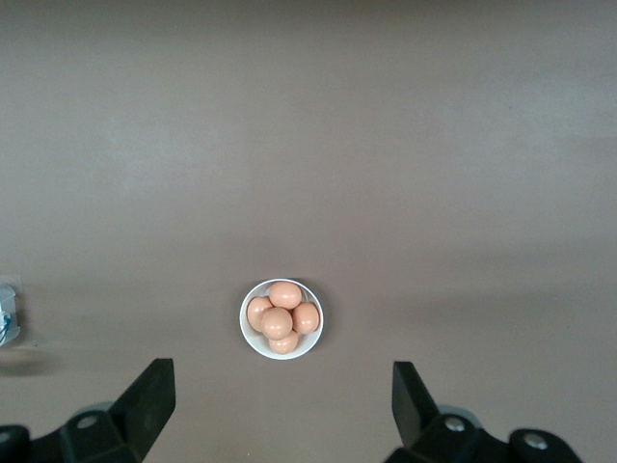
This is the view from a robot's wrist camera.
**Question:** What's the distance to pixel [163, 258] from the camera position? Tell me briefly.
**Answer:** I'd say 570 mm.

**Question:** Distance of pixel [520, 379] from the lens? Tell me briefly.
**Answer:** Pixel [520, 379] sits about 569 mm away.

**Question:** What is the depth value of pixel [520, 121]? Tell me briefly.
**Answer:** The depth is 520 mm.

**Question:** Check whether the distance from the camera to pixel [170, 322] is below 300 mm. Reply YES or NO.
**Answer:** NO

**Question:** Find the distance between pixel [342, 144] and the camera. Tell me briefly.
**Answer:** Its depth is about 535 mm.

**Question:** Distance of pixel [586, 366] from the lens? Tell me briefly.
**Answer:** Its depth is about 562 mm.

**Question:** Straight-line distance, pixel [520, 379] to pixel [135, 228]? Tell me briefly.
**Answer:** Close to 634 mm.

